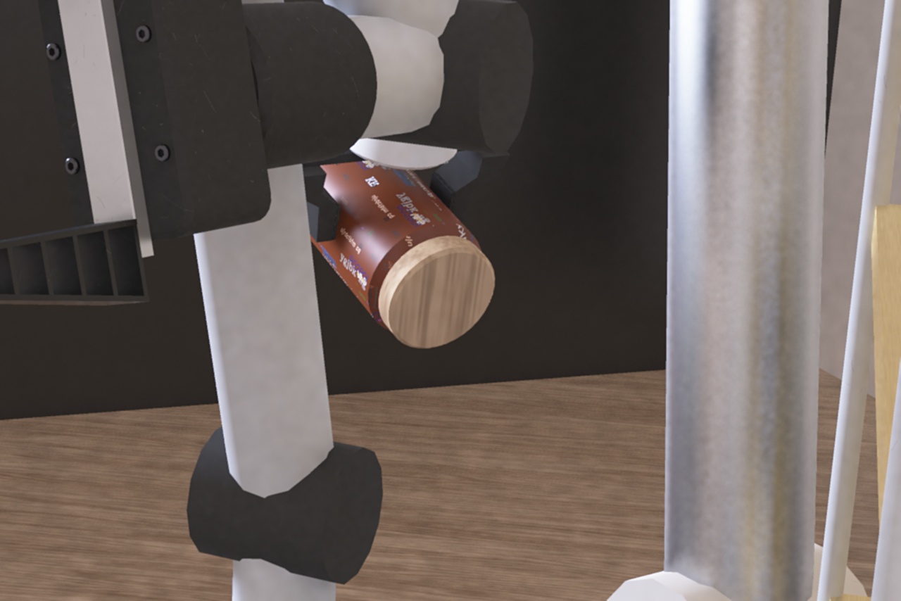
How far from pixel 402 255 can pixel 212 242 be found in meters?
0.265

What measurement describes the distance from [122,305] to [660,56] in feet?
4.665

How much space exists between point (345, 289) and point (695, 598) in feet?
11.277

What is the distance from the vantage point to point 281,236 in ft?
2.083

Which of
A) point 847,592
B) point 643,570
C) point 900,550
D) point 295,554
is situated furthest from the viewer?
point 643,570

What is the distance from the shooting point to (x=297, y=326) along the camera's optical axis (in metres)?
0.656

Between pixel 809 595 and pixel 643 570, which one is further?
pixel 643 570

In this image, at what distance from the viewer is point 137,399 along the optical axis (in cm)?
401.0

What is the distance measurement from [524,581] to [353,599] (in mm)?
325

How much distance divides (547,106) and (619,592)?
3.506m

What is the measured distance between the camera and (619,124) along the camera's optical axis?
14.045ft

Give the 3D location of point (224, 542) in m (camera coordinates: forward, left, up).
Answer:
(0.701, 0.090, -0.096)

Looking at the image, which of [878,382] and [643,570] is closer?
[878,382]

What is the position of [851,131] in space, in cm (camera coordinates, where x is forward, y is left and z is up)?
(441.1, -100.3, 42.4)

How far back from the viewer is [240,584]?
71.1 cm

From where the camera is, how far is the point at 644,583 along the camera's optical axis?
729mm

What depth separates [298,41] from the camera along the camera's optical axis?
1.803ft

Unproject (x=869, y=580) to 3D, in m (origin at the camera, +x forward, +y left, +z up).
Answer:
(3.295, -0.784, -0.523)

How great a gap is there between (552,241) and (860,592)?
3562 mm

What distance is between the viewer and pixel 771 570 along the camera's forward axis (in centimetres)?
71.5

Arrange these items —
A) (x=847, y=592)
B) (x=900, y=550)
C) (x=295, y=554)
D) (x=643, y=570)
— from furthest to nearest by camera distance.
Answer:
(x=643, y=570) → (x=847, y=592) → (x=295, y=554) → (x=900, y=550)

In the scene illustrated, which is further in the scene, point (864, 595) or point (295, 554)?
point (864, 595)

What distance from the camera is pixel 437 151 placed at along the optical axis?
900 mm
